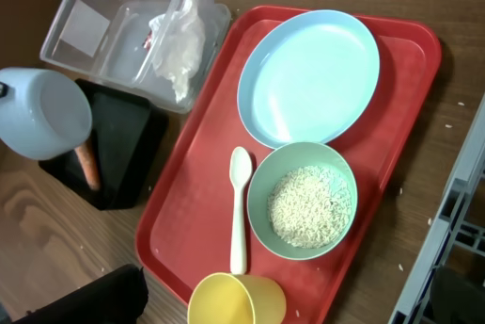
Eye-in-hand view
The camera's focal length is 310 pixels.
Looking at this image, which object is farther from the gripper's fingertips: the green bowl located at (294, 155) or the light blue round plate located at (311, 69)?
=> The light blue round plate.
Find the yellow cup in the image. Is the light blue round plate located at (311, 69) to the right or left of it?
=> Right.
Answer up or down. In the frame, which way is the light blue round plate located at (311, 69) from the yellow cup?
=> Up.
